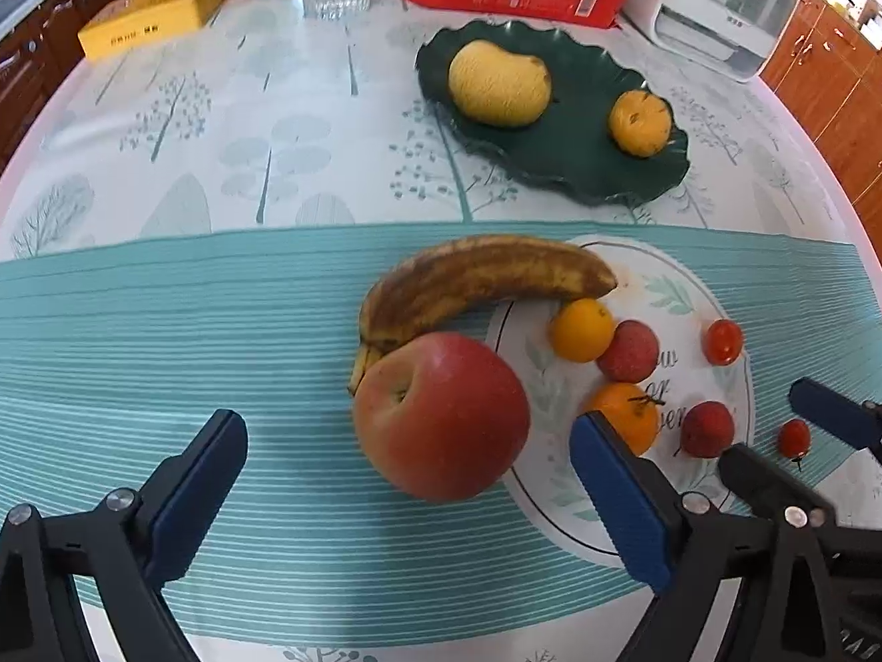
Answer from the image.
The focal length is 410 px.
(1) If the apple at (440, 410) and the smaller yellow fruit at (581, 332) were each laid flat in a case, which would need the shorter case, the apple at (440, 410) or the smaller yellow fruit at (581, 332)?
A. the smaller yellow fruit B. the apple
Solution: A.
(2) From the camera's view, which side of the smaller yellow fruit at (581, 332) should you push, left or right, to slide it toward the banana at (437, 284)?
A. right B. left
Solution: A.
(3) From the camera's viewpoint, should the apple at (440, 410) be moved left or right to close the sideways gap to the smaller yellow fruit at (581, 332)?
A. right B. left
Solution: A.
